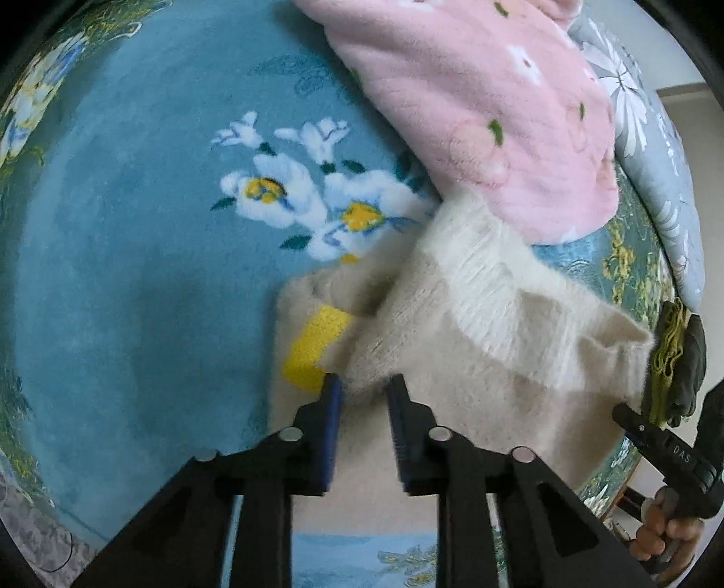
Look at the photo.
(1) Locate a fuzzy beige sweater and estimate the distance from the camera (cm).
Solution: <453, 362>, 14 cm
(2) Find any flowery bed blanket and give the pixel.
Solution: <136, 226>
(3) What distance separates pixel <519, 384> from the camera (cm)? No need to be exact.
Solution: 14 cm
